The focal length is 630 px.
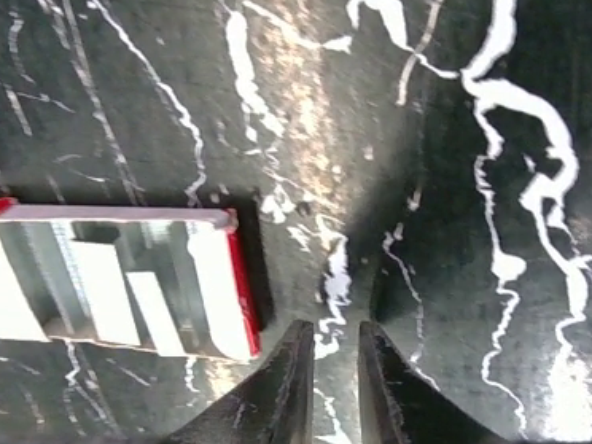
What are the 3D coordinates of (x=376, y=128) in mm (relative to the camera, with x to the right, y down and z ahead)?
(17, -19, 129)

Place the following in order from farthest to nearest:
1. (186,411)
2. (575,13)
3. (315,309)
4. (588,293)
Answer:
(186,411)
(315,309)
(588,293)
(575,13)

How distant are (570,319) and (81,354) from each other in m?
0.141

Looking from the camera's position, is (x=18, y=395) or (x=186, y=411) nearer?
(x=186, y=411)

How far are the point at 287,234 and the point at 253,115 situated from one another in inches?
1.15

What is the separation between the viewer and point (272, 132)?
138 mm

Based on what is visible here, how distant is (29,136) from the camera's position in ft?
0.523

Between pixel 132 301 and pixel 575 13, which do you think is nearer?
pixel 575 13

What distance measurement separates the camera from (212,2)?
12.8 centimetres

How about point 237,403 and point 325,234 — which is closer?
point 237,403

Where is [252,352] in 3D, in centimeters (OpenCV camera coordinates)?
(-1.1, 3.3, 15.7)

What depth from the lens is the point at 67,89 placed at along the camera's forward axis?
0.149m

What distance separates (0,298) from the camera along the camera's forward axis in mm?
174

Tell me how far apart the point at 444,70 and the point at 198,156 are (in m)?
0.059

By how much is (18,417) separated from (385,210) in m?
0.160

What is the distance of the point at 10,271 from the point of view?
0.168m

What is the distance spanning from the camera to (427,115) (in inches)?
4.91

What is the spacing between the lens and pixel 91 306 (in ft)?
0.555

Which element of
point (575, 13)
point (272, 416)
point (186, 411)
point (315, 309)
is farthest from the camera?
point (186, 411)

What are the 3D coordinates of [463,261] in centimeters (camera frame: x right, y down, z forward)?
(3.8, 0.9, 13.7)

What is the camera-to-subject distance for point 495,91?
0.118 m

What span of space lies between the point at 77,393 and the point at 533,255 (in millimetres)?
150

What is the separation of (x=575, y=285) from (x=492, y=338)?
2.4cm
